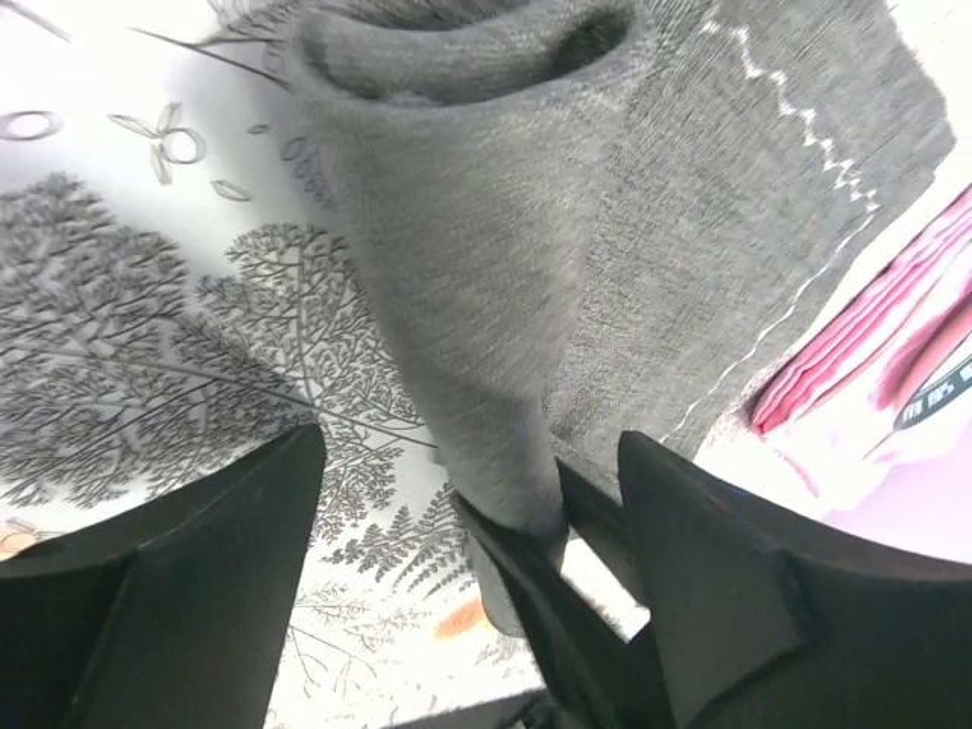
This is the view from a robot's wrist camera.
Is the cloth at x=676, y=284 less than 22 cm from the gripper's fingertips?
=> Yes.
